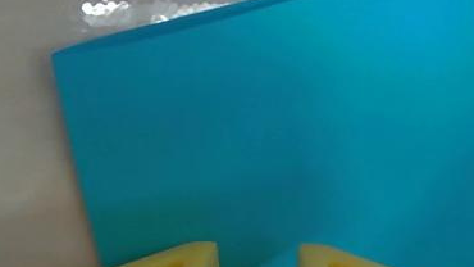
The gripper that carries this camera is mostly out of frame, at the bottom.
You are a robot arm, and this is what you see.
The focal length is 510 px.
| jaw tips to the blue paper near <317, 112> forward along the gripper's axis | 1.5 centimeters |
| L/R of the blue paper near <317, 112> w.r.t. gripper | right |
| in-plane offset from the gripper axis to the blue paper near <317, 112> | right by 1.1 centimeters, up by 2.4 centimeters |
